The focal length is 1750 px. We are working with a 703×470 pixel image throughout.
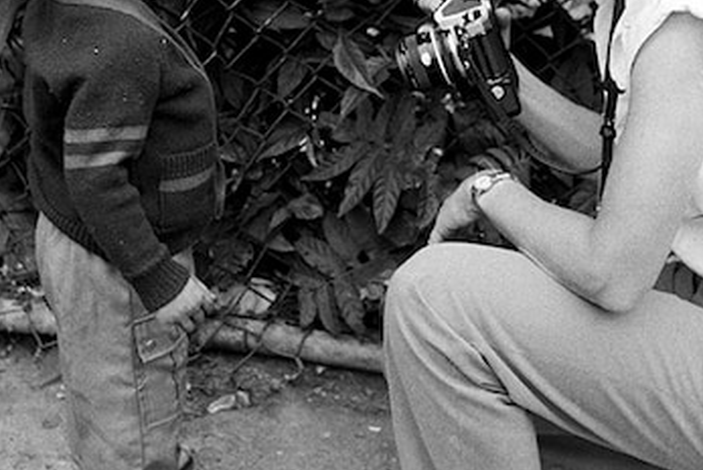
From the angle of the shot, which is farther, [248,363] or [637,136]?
[248,363]

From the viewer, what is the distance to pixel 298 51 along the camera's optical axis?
3.17 m

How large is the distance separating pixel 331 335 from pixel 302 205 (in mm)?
279

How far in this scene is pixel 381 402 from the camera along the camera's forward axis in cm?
339

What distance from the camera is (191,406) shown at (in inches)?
132

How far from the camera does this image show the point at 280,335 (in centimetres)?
340

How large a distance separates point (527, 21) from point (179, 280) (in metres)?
0.88

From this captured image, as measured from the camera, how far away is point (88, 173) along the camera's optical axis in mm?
2531

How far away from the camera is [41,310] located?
341 cm

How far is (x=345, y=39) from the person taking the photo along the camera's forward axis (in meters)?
3.08

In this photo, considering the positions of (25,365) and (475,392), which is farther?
(25,365)

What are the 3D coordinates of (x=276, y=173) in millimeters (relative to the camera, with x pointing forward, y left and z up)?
(3289, 141, 117)

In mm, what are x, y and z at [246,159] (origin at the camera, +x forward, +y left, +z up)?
(3246, 195, 141)

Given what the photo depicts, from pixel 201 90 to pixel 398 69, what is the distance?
1.62 feet

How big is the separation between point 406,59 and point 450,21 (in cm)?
9

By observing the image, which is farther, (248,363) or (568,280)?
(248,363)

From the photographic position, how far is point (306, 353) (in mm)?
3397

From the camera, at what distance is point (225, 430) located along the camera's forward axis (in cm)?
330

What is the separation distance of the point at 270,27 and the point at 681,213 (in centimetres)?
103

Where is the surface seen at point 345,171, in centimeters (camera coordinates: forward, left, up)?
(319, 1, 12)

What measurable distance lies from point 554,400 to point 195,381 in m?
1.07
